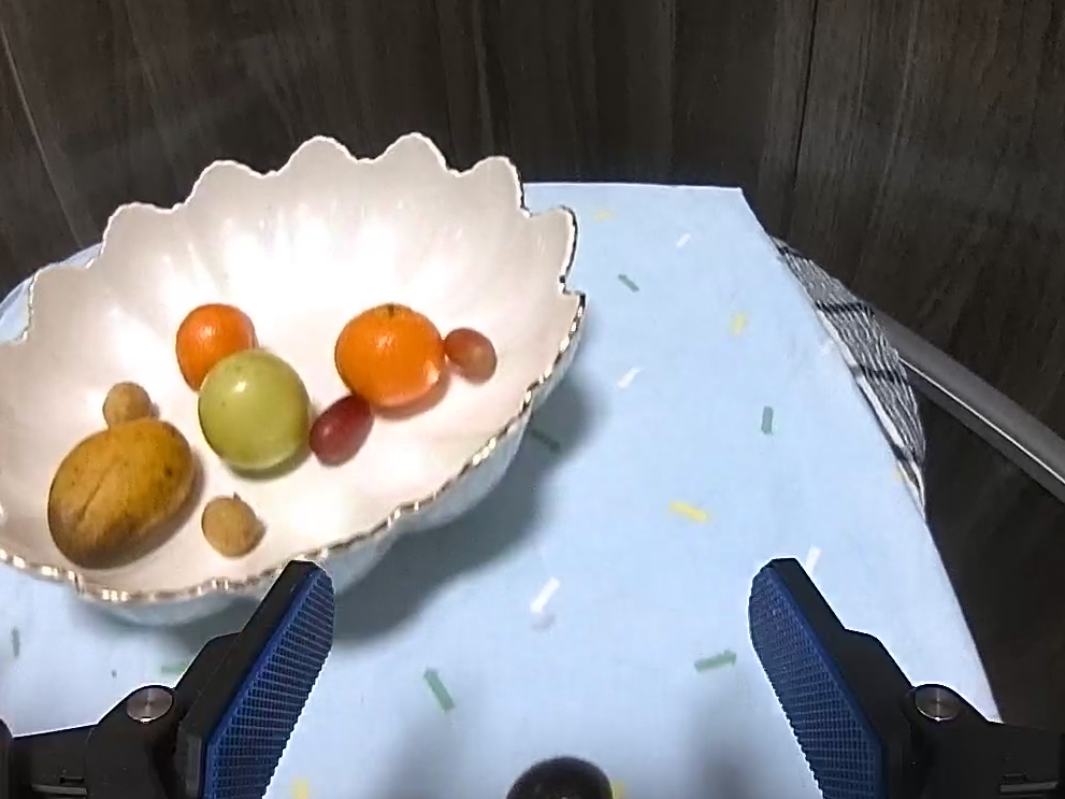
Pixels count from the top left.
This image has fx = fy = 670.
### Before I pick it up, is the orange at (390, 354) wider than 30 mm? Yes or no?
Yes.

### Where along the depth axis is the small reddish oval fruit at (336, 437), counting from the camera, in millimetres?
~255 mm.

